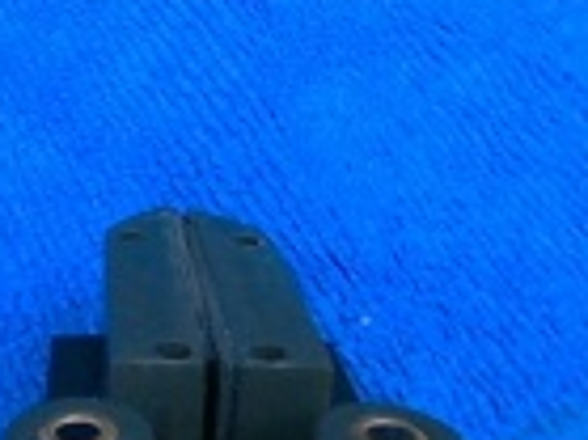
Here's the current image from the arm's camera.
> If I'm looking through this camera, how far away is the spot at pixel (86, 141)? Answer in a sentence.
Its depth is about 111 mm.
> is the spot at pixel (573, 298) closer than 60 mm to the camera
no
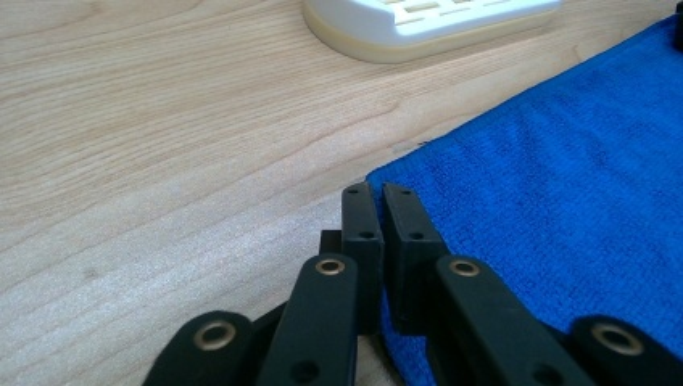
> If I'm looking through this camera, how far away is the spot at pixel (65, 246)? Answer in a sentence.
Its depth is about 98 mm.
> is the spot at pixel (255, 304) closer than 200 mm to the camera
yes
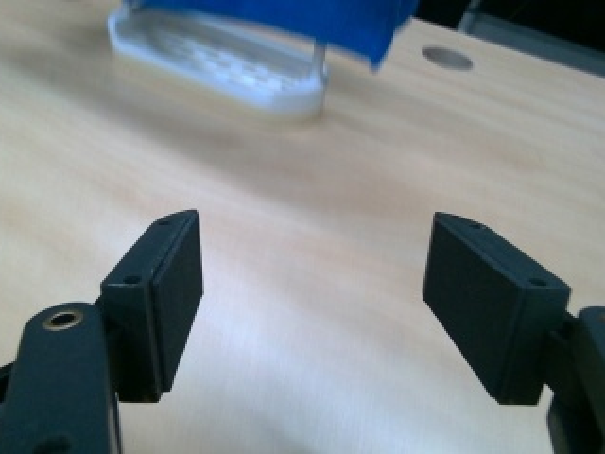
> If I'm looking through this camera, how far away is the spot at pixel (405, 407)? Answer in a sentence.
Its depth is about 152 mm.
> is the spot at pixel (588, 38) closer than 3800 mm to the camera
yes
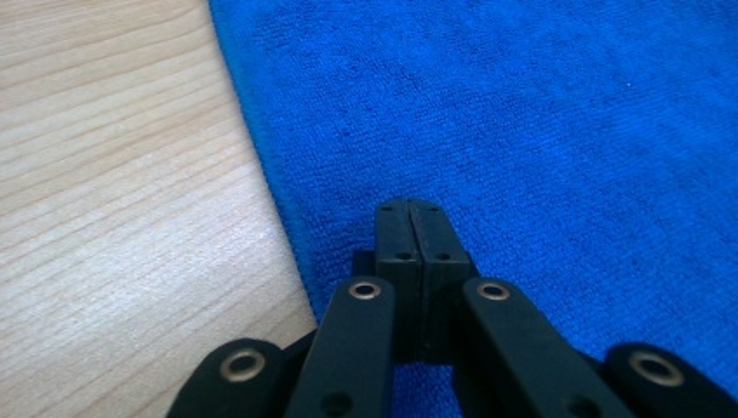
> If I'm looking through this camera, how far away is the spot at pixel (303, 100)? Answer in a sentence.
Its depth is about 141 mm.
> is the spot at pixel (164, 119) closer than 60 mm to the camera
no
